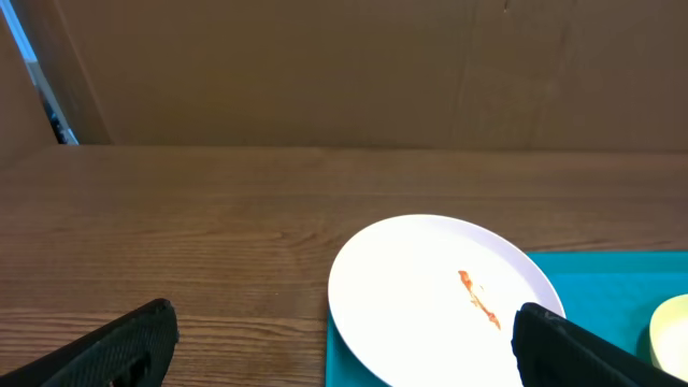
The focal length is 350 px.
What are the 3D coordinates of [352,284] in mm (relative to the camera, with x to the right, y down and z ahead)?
(5, 78, 303)

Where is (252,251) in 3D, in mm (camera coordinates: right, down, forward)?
(-99, 59, 367)

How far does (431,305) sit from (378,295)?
0.149ft

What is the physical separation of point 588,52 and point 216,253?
23.35 inches

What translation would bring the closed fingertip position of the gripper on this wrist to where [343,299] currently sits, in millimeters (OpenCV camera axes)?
(-1, 52, 191)

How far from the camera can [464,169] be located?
20.99 inches

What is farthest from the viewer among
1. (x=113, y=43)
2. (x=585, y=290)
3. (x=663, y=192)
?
(x=113, y=43)

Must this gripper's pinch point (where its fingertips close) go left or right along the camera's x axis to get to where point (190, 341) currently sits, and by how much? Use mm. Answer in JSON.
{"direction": "left", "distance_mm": 121}

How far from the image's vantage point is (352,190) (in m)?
0.478

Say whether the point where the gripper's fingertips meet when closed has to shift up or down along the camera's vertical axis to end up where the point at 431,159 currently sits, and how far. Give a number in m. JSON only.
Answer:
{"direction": "up", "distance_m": 0.090}

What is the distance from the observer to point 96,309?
0.986ft

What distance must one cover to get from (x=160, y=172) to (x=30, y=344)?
0.293 m

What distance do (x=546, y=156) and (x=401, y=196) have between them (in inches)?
11.27

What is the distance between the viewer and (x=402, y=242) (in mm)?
339

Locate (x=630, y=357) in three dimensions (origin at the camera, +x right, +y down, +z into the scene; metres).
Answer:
(0.053, 0.030, 0.064)

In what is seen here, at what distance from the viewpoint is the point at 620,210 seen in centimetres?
43.7

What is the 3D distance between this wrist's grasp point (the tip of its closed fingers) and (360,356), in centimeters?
16.6

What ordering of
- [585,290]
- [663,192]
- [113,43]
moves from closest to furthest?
[585,290], [663,192], [113,43]

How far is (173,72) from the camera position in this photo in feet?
1.822

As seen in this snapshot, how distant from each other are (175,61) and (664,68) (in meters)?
0.759

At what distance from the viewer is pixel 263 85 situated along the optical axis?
1.842ft

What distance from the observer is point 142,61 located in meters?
0.547

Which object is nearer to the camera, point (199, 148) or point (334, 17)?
point (334, 17)

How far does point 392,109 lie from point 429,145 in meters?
0.094

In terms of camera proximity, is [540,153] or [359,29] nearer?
[359,29]

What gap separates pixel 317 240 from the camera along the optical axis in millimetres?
384

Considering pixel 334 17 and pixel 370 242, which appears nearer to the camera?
pixel 370 242
